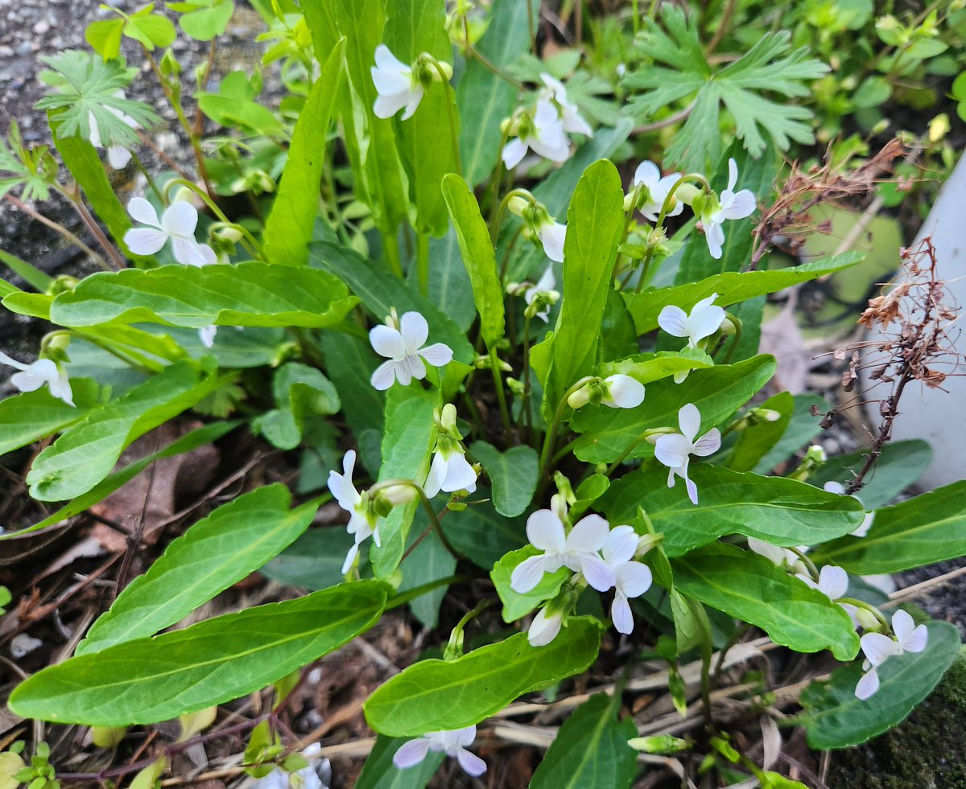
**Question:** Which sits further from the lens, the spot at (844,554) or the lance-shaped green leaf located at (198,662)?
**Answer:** the spot at (844,554)

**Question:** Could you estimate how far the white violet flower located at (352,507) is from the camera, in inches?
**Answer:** ~6.8in

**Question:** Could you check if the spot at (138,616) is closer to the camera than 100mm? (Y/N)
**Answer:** N

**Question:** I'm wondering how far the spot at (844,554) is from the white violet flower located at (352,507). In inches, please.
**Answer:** ~4.5in

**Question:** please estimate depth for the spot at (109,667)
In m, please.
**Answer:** ~0.172m

